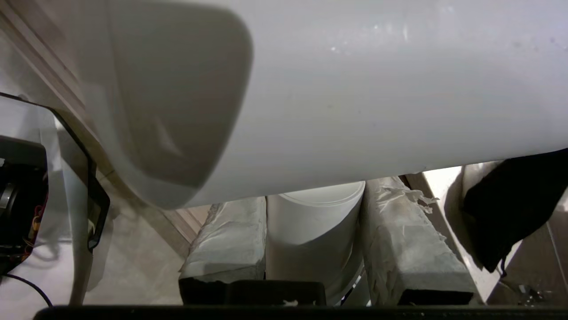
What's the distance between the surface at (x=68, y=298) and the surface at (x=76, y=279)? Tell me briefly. Around 1.9 in, point to point.
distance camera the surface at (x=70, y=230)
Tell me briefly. 29.3 in.
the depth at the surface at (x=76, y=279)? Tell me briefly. Looks like 29.8 in.
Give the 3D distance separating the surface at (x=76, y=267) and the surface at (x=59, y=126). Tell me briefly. Roughly 14.6 in.
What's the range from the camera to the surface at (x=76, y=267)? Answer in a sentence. That's 29.8 in.
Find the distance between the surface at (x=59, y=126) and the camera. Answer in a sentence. I'd estimate 28.3 in.
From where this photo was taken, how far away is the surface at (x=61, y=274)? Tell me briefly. 29.1 in, roughly.
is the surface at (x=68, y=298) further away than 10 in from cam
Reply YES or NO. YES.
